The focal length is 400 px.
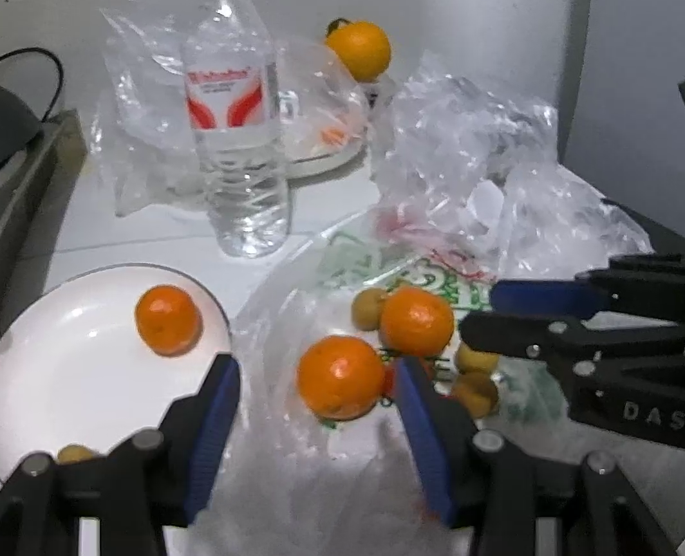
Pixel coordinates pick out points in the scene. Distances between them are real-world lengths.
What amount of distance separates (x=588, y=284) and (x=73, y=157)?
2.101ft

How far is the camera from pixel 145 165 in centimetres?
33.7

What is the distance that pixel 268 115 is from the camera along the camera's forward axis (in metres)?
0.242

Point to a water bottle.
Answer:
(237, 129)

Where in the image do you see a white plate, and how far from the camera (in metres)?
[60,367], 0.210 metres

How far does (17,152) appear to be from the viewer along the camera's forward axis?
292 mm

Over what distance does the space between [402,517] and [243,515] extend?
76mm

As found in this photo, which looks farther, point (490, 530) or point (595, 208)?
point (595, 208)

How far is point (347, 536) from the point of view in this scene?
0.155m

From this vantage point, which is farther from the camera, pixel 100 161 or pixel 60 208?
pixel 60 208

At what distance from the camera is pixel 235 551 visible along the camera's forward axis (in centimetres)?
14.6

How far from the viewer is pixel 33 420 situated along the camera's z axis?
0.176 meters

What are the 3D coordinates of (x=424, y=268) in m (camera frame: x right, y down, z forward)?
(0.063, -0.007, 0.299)

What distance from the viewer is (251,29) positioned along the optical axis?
209 millimetres

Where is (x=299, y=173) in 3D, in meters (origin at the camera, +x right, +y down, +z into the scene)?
(-0.041, -0.101, 0.372)

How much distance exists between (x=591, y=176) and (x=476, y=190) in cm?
45.5

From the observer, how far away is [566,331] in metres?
0.122

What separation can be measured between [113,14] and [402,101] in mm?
251

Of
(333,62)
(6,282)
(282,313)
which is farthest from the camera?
(333,62)
